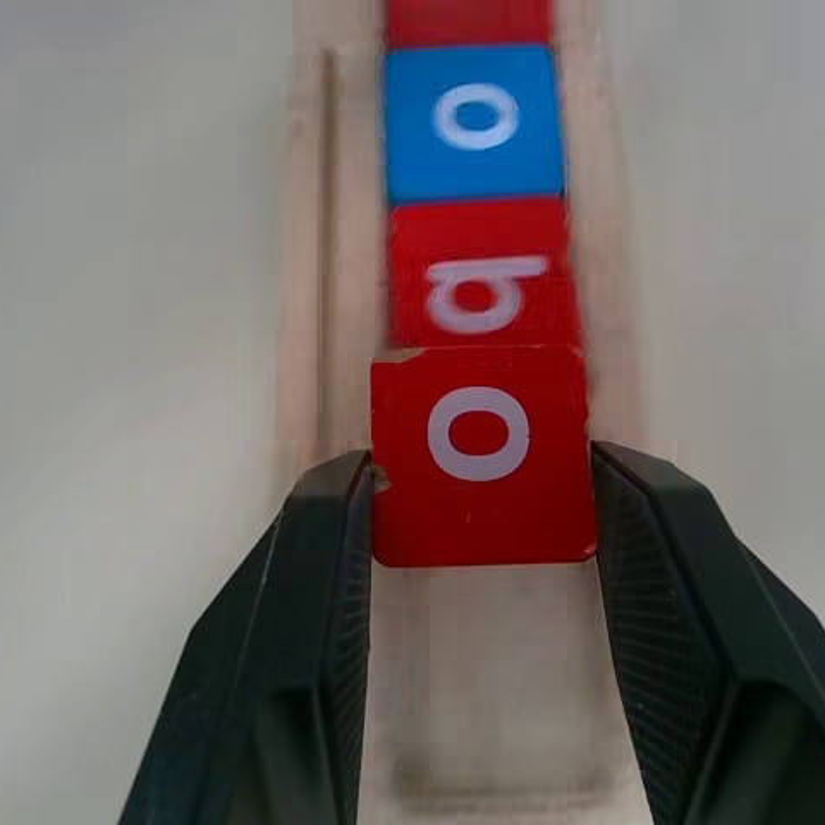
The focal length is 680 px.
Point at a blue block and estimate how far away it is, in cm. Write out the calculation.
Position in the image: (470, 110)
Opposite edges: (385, 127), (559, 116)
Size in pixels = sqrt((559 - 385)**2 + (127 - 116)**2) = 174 px
Real size ~ 2.8 cm
Distance = focal length * real size / size in pixels = 680 * 2.8 / 174 = 10.9 cm
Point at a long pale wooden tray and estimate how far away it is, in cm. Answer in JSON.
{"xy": [497, 722], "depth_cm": 9.8}
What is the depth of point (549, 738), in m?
0.10
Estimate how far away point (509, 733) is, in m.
0.10
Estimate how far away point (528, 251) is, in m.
0.10
